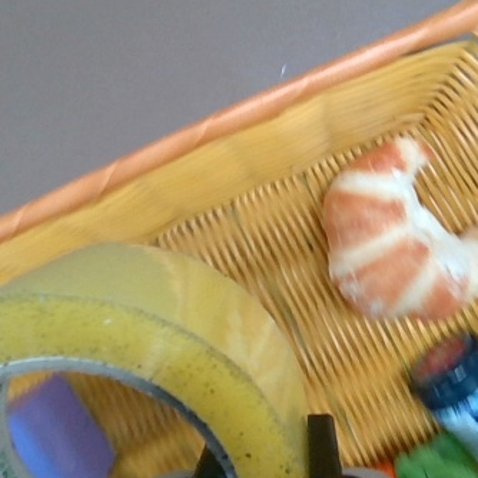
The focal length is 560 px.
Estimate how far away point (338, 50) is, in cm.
31.1
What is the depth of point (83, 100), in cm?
31.6
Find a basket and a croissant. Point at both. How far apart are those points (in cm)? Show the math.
Basket: pixel (228, 192), depth ≈ 30.5 cm
Croissant: pixel (397, 264), depth ≈ 27.6 cm
Difference across the image ≈ 9.6 cm
Depth difference = 30.5 - 27.6 = 2.9 cm
Total distance = √(difference across the image² + depth difference²) = √(9.6² + 2.9²) = 10.0 cm
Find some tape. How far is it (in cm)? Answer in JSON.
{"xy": [142, 316], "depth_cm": 11.4}
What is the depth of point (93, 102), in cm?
31.6
